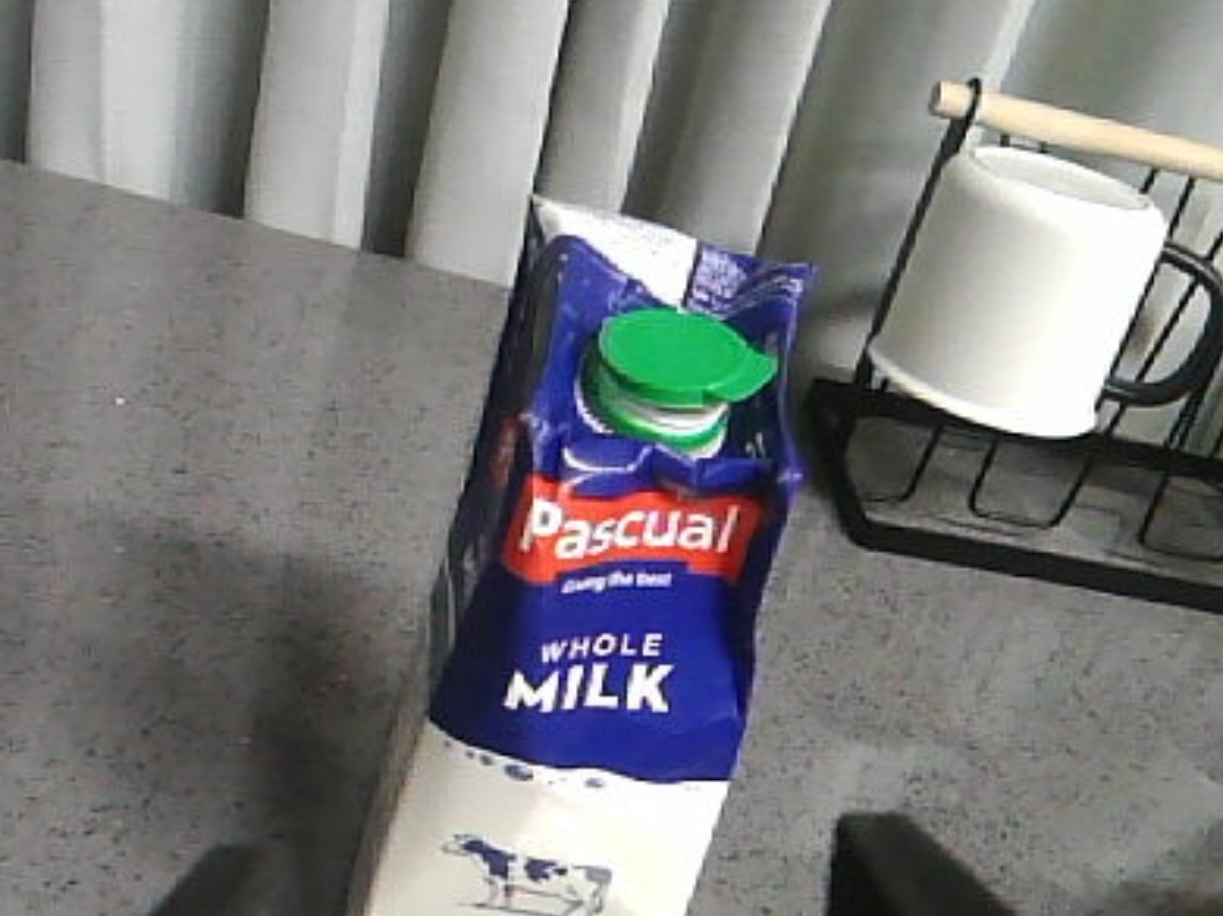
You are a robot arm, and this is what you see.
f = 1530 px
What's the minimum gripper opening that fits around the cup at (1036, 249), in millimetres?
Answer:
Side to side, the width of the cup at (1036, 249) is about 130 millimetres.
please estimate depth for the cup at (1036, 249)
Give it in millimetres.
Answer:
Along the camera's viewing axis, the cup at (1036, 249) is 574 millimetres out.
